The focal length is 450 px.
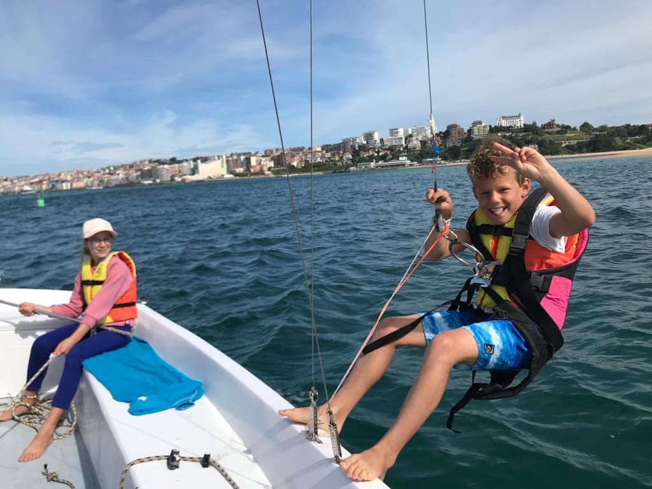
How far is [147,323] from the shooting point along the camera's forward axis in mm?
3604

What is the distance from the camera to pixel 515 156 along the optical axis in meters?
1.77

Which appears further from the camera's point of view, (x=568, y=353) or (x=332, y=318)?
(x=332, y=318)

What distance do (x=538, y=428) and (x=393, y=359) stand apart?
134cm

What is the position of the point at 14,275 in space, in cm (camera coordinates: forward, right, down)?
(1018, -701, 69)

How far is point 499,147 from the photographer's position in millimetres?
1770

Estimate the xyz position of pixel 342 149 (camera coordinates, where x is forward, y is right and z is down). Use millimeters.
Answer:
(45344, 1628, -9478)

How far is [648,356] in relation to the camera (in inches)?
138

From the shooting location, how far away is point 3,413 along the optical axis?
3.20 meters

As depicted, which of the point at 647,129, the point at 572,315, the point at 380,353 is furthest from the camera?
the point at 647,129

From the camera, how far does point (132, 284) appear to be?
3480 mm

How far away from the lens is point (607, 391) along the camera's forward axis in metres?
3.07

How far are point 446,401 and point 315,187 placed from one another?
4163 cm

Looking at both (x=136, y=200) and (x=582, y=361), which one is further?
(x=136, y=200)

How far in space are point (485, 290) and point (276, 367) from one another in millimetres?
2404

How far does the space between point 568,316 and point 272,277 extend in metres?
4.49

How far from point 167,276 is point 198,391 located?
597cm

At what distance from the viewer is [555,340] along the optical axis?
6.46ft

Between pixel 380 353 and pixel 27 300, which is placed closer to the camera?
pixel 380 353

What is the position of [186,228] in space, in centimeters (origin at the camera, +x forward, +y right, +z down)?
(1656, -509, -59)

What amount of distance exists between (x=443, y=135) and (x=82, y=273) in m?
3.47

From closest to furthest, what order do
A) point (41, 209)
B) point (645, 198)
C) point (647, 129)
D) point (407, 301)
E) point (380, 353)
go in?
1. point (380, 353)
2. point (407, 301)
3. point (645, 198)
4. point (41, 209)
5. point (647, 129)

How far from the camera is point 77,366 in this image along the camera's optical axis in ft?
9.71
